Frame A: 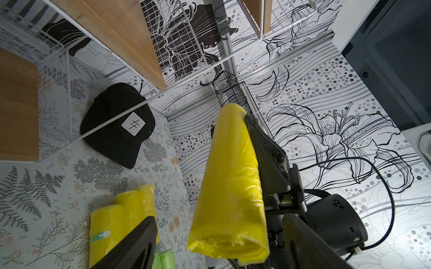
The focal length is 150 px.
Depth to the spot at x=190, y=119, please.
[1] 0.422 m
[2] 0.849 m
2
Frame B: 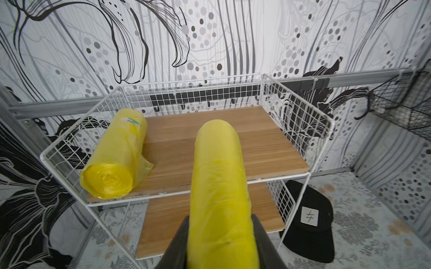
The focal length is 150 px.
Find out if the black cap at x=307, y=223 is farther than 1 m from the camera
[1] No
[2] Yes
1
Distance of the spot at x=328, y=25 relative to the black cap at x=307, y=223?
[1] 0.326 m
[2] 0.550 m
2
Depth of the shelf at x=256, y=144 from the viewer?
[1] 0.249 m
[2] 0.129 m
1
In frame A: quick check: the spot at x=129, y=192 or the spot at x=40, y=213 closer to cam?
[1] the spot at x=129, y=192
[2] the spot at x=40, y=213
2
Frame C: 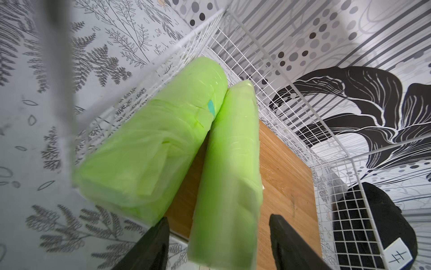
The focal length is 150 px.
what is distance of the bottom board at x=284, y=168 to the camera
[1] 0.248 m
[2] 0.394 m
1
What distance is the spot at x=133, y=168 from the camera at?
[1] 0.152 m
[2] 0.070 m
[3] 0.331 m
2
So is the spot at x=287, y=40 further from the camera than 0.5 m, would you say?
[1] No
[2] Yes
1
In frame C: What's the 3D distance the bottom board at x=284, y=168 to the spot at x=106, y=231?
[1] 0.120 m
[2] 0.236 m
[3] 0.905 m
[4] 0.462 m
2
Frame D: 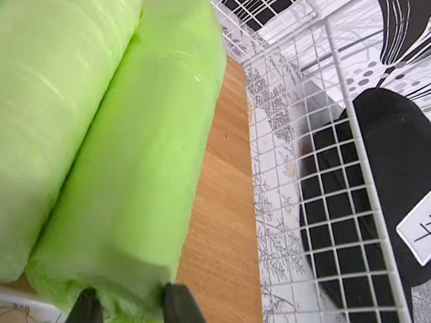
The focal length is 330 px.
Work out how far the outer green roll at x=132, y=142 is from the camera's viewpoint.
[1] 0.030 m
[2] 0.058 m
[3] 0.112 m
3
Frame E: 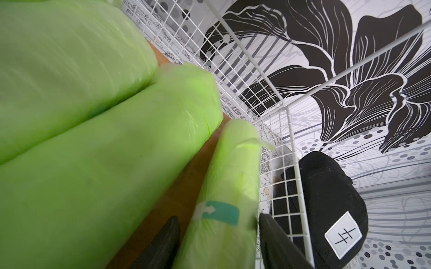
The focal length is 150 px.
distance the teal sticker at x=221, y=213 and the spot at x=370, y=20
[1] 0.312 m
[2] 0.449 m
1
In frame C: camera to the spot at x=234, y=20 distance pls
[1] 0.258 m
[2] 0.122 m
1
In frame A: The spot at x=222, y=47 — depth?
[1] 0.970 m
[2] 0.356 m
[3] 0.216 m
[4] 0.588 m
4
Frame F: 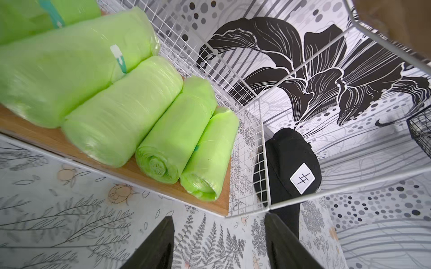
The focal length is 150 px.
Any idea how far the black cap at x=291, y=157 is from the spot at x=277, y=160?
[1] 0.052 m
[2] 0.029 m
2
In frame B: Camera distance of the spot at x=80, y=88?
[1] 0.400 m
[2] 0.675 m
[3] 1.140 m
1
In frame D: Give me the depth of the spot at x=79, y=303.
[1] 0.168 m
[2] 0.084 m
2
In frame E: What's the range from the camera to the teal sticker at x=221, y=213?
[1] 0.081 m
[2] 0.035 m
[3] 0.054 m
1
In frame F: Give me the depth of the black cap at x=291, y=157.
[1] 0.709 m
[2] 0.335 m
2
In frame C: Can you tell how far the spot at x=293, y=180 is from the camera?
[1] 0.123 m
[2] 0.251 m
2
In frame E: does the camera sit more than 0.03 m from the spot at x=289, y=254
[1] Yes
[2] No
1
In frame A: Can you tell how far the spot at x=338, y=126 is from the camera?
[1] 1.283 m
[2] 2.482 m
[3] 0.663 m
3
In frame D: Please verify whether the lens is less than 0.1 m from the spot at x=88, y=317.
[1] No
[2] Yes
2
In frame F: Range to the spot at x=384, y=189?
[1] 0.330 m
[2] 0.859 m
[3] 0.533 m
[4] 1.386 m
3
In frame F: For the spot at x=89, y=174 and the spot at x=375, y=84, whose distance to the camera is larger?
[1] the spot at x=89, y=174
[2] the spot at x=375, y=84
2
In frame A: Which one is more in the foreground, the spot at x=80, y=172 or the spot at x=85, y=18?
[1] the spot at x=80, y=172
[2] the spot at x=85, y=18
2
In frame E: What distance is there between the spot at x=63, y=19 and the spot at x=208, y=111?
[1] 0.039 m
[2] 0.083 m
2
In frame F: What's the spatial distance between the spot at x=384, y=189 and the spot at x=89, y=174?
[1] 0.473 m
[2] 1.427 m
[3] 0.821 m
3
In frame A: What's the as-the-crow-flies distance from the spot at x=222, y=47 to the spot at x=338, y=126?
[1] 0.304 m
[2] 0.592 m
2
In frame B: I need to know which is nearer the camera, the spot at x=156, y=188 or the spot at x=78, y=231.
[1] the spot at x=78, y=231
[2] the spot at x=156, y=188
2
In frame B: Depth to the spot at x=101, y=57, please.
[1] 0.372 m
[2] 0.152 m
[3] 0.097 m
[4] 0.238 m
1
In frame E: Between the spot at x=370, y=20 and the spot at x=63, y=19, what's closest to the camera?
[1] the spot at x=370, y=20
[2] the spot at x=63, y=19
2
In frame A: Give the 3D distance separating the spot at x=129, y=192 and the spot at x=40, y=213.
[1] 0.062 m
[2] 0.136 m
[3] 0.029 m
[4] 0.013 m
2
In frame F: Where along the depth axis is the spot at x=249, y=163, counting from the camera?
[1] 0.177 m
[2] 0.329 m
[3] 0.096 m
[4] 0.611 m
2
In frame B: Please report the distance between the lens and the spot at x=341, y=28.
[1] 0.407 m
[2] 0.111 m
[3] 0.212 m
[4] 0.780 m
1
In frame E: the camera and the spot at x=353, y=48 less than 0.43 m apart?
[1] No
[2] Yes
2
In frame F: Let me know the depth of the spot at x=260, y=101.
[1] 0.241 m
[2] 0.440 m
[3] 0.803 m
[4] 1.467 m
2
